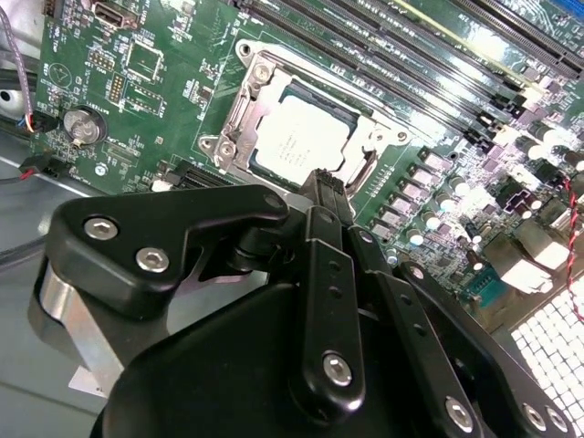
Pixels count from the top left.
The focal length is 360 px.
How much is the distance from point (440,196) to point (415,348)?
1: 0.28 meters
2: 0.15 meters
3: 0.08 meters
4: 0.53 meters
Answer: 2
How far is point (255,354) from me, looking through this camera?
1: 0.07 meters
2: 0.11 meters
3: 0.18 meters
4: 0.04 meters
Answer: 1
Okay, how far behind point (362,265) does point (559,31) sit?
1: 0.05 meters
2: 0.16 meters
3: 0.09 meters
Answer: 1
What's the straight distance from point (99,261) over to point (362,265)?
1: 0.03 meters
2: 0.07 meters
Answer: 2
